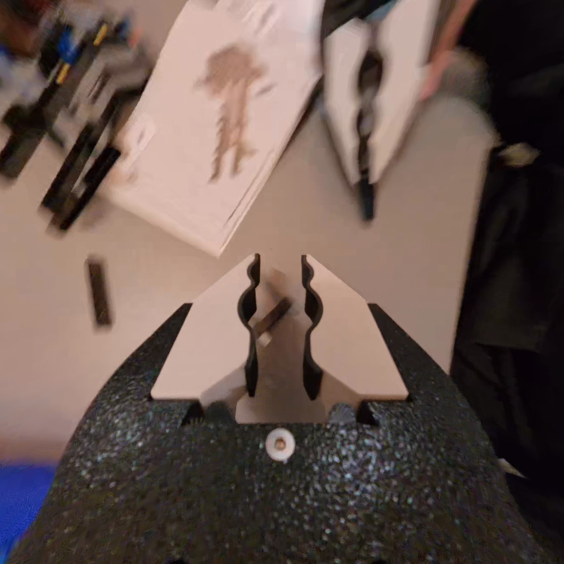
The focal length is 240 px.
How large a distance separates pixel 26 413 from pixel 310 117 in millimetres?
330

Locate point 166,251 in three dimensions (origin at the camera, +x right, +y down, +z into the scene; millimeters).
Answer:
(-95, -25, 194)

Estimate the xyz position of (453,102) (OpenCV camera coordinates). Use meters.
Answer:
(0.181, -0.190, 0.250)

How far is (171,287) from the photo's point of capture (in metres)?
0.190

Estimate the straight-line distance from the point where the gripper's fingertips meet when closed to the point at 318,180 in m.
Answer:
0.109

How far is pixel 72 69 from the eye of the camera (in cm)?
15.8

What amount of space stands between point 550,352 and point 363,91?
0.267m

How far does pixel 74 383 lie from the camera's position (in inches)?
6.74

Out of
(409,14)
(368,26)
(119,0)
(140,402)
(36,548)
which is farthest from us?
(119,0)

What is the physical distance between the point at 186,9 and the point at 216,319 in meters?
0.275

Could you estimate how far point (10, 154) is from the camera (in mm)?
134

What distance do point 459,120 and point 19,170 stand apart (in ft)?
1.214

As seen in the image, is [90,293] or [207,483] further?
[90,293]

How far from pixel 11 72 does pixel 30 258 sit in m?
0.136

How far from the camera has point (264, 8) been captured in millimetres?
238

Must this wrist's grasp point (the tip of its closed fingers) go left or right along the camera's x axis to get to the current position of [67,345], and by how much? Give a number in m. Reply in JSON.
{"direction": "left", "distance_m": 0.159}

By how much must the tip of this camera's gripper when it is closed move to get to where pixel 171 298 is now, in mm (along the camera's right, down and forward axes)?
(-88, 28, 36)

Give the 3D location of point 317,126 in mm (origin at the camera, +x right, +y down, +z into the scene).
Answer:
(35, -150, 228)

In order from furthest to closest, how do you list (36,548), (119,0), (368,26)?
(119,0)
(368,26)
(36,548)

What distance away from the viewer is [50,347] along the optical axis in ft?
0.570

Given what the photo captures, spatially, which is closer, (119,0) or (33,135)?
(33,135)

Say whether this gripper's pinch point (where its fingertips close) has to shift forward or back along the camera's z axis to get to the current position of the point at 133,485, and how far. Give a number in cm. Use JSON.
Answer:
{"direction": "back", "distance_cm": 10.8}

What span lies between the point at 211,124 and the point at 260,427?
9.37 inches

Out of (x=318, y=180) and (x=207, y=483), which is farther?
(x=318, y=180)

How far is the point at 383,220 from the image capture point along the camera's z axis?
0.220 meters

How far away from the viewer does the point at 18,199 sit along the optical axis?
0.617 feet

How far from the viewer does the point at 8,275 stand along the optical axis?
17.8cm
